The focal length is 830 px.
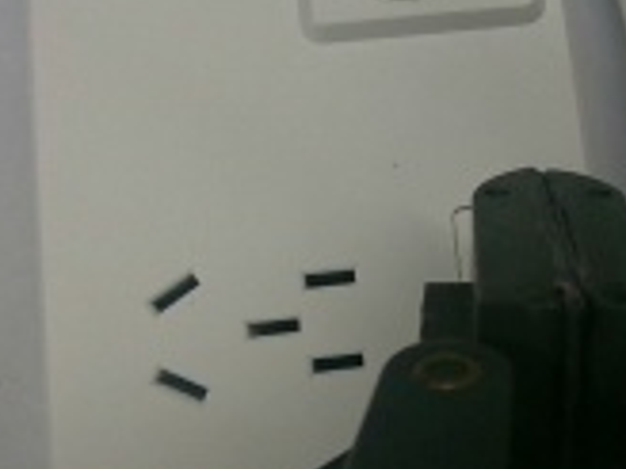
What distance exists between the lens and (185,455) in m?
0.129

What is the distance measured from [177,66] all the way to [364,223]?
0.125 feet

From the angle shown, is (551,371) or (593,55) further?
(593,55)

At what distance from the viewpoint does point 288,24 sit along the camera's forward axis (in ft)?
0.432

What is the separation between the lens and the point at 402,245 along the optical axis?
12.6cm

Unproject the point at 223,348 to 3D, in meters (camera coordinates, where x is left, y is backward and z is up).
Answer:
(0.013, -0.129, -0.017)

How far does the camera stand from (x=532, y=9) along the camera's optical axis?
12.6cm

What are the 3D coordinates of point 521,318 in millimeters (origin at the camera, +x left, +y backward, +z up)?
(-19, -73, -8)

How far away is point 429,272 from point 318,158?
0.080ft

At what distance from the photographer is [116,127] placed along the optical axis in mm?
134

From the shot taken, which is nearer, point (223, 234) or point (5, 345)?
point (223, 234)

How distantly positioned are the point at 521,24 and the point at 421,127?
2.3 cm

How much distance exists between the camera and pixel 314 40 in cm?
13.1

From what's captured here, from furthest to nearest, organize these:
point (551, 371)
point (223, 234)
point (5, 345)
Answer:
point (5, 345) > point (223, 234) > point (551, 371)

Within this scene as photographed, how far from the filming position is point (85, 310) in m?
0.133

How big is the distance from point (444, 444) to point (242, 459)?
0.070 meters

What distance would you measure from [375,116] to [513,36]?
0.025 meters

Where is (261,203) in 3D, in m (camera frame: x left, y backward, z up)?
(0.007, -0.130, 0.005)

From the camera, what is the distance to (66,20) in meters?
0.137

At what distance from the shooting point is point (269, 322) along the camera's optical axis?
0.128m

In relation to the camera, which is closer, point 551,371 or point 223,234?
point 551,371

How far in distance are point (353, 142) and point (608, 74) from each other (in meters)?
0.056

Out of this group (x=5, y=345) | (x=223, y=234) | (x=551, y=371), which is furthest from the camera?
(x=5, y=345)
